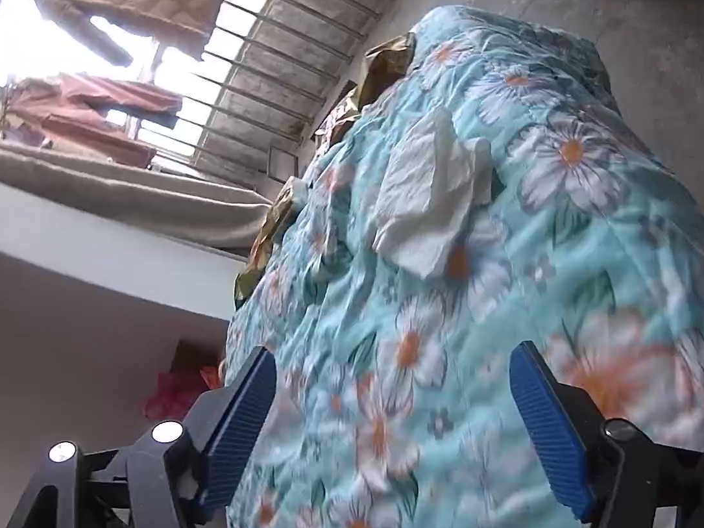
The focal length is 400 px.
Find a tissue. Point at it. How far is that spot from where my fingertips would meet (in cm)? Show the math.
Where the fingertips would meet: pixel (392, 361), depth ≈ 12.9 cm
Tissue: pixel (432, 193), depth ≈ 24.2 cm
Forward = object depth - fingertip depth = 24.2 - 12.9 = 11.3 cm
Right of the fingertips ≈ 2.6 cm
Down from the fingertips ≈ -7.2 cm
Straight-line distance = √(forward² + right² + down²) = √(11.3² + 2.6² + (-7.2)²) = 13.6 cm
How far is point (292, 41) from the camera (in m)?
1.989
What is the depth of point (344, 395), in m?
0.289
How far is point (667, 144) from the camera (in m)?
0.578
